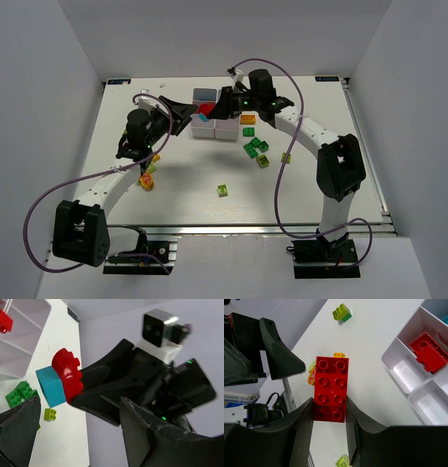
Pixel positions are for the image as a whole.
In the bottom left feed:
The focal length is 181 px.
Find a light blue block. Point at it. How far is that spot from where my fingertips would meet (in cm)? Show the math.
Where the fingertips would meet: at (79, 400), depth ≈ 14.9 cm
Light blue block: at (49, 387), depth ≈ 17.8 cm
Ahead = object depth - fingertip depth = 17.8 - 14.9 = 2.9 cm
Right of the fingertips ≈ -3.1 cm
Down from the fingertips ≈ -1.0 cm
Total distance = sqrt(ahead^2 + right^2 + down^2) = sqrt(2.9^2 + (-3.1)^2 + (-1.0)^2) = 4.4 cm
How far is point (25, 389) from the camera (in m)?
0.433
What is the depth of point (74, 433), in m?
0.704
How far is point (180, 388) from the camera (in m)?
0.275
